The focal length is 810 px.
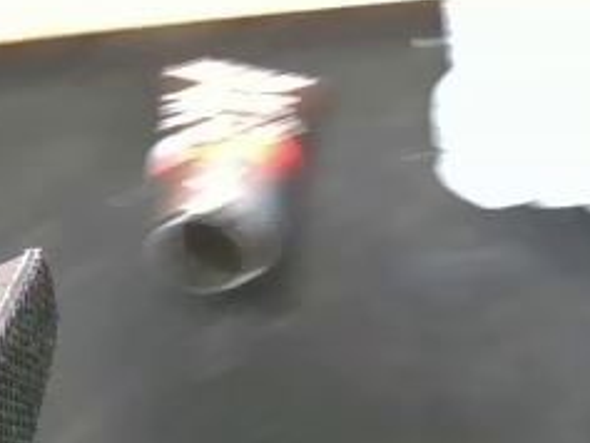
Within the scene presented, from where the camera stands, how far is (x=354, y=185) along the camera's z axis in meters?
0.364

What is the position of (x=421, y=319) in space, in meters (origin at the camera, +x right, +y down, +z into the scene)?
(0.052, 0.041, 0.330)

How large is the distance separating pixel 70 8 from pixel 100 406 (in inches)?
7.61

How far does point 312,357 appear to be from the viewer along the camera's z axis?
0.313 metres

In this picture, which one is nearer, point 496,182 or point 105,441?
point 105,441

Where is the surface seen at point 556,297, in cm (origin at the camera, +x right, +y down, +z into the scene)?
(11.3, 3.3, 34.7)

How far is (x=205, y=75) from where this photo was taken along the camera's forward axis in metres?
0.385

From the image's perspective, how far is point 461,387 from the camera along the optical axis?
0.316 m

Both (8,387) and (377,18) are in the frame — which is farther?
(377,18)

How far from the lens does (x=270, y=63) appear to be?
1.308 feet

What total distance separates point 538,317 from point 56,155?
0.716 ft

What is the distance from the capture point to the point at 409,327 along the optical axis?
32.7cm

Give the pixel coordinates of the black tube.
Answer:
(217, 220)

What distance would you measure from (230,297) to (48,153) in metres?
0.105

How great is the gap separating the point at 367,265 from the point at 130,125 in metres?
0.123

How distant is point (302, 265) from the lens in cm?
33.6

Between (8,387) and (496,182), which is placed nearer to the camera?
(8,387)

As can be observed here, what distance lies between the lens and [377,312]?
1.080ft
